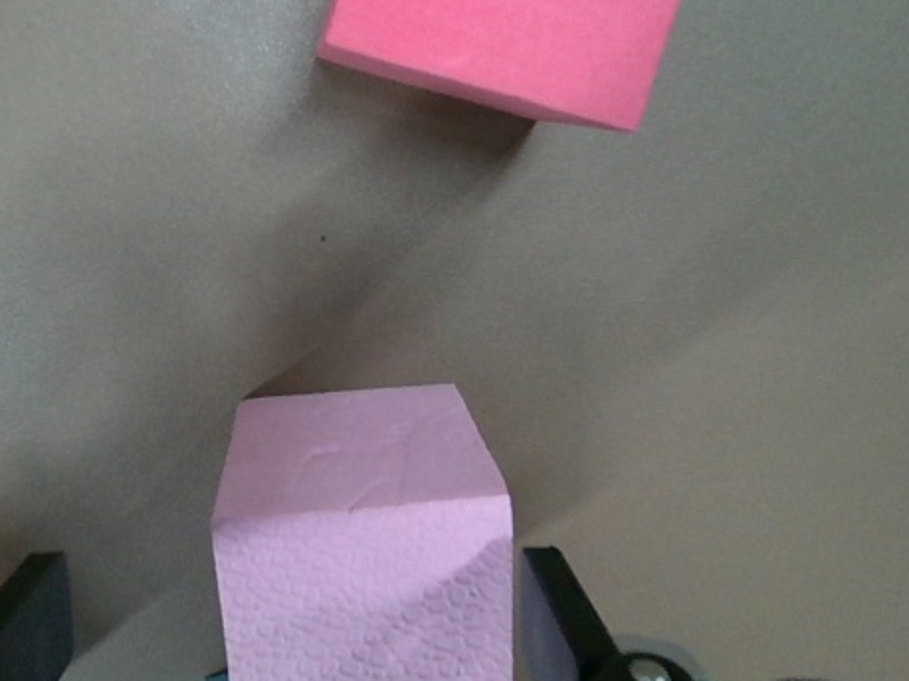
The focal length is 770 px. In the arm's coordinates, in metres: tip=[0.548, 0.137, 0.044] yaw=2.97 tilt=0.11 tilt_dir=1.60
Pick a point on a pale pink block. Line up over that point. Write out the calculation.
Pale pink block: at (363, 575)
Spot straight below the gripper: (296, 559)
Error right in the image ~ 0.013 m
Error up in the image ~ 0.004 m
Image right, in the arm's axes = (cos(yaw), sin(yaw)) = (cos(2.97), sin(2.97)) = (-0.985, 0.171)
Image up, in the arm's axes = (-sin(yaw), cos(yaw)) = (-0.171, -0.985)
Move = error right * image right + error up * image up = 0.013 * (-0.985, 0.171) + 0.004 * (-0.171, -0.985) = (-0.013, -0.002) m
New position = tip + move = (0.548, 0.137) + (-0.013, -0.002) = (0.535, 0.135) m
Length of the move = sqrt((-0.013)**2 + (-0.002)**2) = 0.013 m
Lined up before moving (within 0.02 m)? 0.013 < 0.02, so yes
